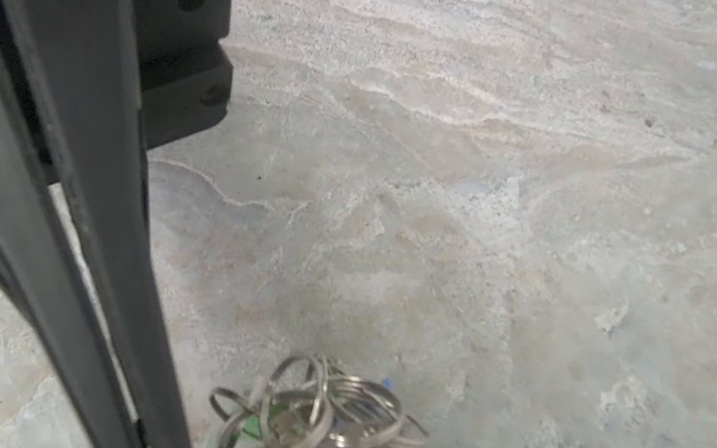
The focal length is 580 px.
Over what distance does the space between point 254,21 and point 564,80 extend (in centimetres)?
20.0

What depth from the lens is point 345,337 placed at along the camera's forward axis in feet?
0.912

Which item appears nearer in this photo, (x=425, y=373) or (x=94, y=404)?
(x=94, y=404)

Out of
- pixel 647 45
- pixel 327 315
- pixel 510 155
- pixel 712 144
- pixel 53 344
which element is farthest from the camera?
pixel 647 45

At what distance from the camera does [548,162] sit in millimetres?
370

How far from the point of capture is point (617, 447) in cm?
29.1

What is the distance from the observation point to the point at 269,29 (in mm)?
369

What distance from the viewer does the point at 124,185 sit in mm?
76

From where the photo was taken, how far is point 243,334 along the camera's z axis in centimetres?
26.3

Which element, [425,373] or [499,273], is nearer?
[425,373]

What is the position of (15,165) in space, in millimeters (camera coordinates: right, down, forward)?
(-46, -7, 70)

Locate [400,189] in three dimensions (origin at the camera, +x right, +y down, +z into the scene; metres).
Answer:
(0.018, -0.018, 0.331)

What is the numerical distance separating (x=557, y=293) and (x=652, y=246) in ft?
0.223

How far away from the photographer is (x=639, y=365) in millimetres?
316

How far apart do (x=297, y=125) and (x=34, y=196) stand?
26.9 centimetres

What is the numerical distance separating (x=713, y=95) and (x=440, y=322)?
0.853 feet

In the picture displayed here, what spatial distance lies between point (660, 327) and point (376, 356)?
147mm

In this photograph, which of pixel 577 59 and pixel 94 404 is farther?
pixel 577 59

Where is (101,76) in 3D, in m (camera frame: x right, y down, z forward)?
(-0.037, -0.020, 0.077)

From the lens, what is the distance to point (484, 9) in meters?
0.430

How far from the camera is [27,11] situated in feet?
0.243

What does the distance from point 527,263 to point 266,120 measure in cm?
15.5

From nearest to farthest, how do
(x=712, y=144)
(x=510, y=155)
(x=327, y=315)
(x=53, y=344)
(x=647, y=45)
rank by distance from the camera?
(x=53, y=344) → (x=327, y=315) → (x=510, y=155) → (x=712, y=144) → (x=647, y=45)
